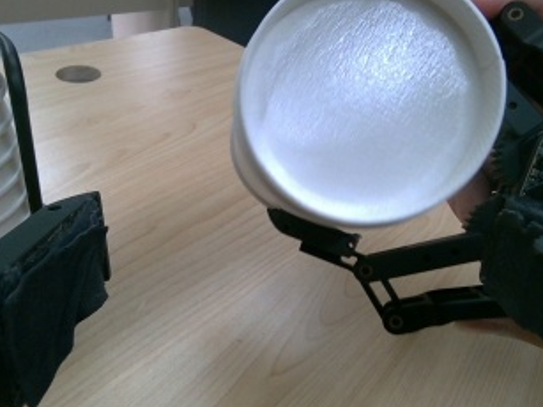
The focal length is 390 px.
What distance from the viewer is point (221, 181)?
0.324 metres

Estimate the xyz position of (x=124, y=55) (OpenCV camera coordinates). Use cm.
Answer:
(-19.3, -19.4, 49.3)

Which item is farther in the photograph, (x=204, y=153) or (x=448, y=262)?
(x=204, y=153)

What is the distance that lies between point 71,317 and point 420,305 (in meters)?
0.128

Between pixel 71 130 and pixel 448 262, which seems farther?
pixel 71 130

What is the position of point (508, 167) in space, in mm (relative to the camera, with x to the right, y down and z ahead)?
(84, -13, 139)

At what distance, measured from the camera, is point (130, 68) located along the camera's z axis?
467mm

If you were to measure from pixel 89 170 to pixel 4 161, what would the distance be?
0.134m

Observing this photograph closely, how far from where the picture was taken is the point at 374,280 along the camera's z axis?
161 mm

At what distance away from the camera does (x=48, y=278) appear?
6.7 cm

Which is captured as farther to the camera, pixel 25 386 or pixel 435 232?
pixel 435 232

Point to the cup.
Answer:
[370,101]

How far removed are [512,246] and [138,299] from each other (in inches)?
7.82

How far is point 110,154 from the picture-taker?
1.071 feet

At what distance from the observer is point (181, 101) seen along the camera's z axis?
422 mm

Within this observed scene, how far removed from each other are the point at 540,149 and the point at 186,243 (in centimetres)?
20.6

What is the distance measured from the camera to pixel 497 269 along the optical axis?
0.086 metres

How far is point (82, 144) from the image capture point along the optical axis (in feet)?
1.087
